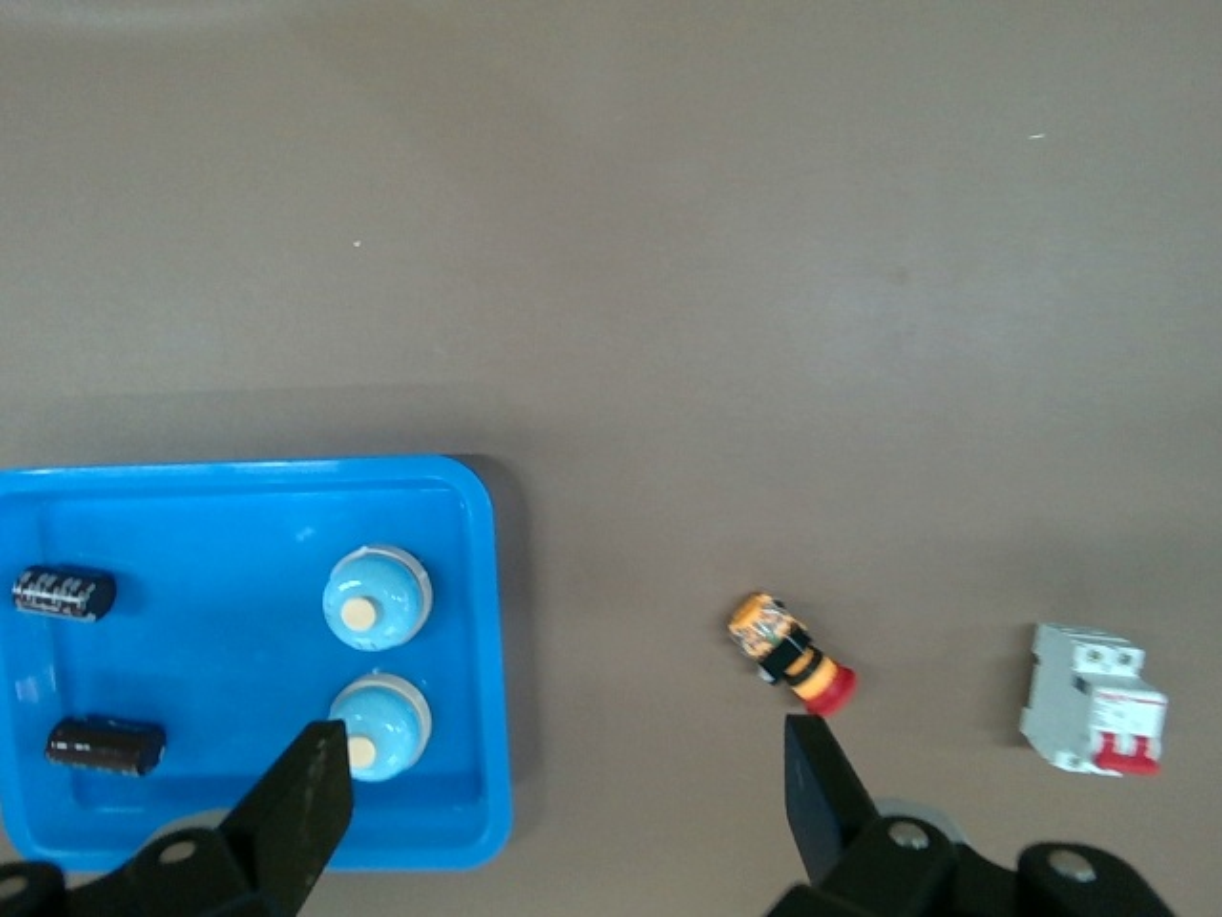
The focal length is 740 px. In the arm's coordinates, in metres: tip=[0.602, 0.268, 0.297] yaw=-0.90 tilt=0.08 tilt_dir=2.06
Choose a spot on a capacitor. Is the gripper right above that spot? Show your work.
Capacitor: pixel (73, 593)
Spot straight below the gripper: (630, 509)
Gap right in the picture ≈ -0.345 m
Gap up in the picture ≈ -0.048 m
Picture right, in the arm's axes = (cos(yaw), sin(yaw)) = (cos(-0.90), sin(-0.90)) = (0.622, -0.783)
Picture up, in the arm's axes = (-sin(yaw), cos(yaw)) = (0.783, 0.622)
Move = gap right * picture right + gap up * picture up = -0.345 * (0.622, -0.783) + (-0.048) * (0.783, 0.622) = (-0.252, 0.240) m
New position = tip + move = (0.602, 0.268) + (-0.252, 0.240) = (0.350, 0.508) m
Length of the move = sqrt((-0.252)^2 + 0.240^2) = 0.348 m
Lined up (within 0.02 m)? 0.348 >= 0.02, so no
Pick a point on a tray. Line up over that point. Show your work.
Tray: pixel (214, 648)
Spot straight below the gripper: (630, 509)
Gap right in the picture ≈ -0.272 m
Gap up in the picture ≈ -0.092 m
Picture right, in the arm's axes = (cos(yaw), sin(yaw)) = (cos(-0.90), sin(-0.90)) = (0.622, -0.783)
Picture up, in the arm's axes = (-sin(yaw), cos(yaw)) = (0.783, 0.622)
Move = gap right * picture right + gap up * picture up = -0.272 * (0.622, -0.783) + (-0.092) * (0.783, 0.622) = (-0.241, 0.156) m
New position = tip + move = (0.602, 0.268) + (-0.241, 0.156) = (0.361, 0.424) m
Length of the move = sqrt((-0.241)^2 + 0.156^2) = 0.287 m
Lined up before the move (within 0.02 m)? 0.287 >= 0.02, so no
